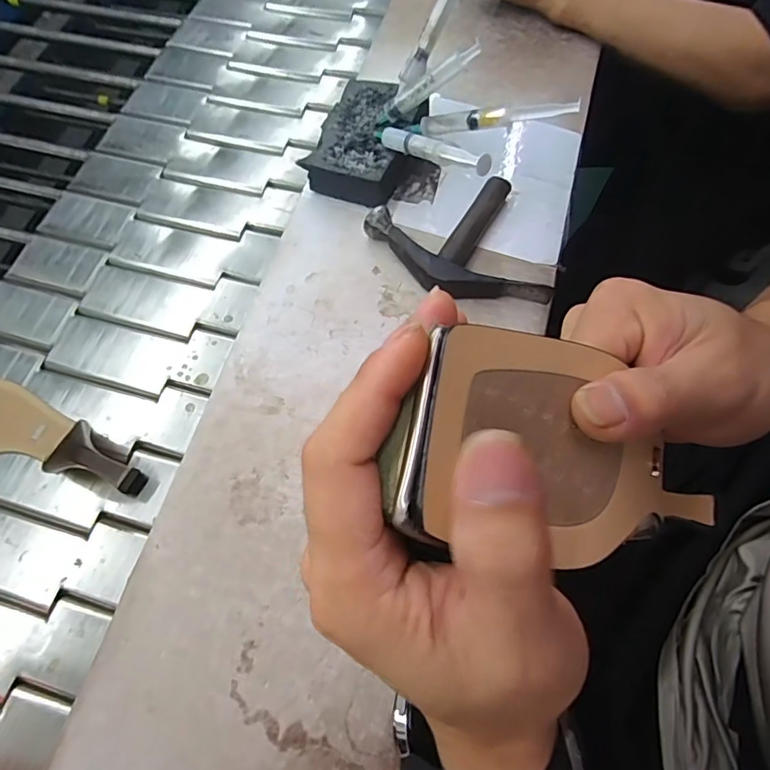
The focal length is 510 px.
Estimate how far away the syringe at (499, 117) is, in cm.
44.9
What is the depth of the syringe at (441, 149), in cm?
42.8
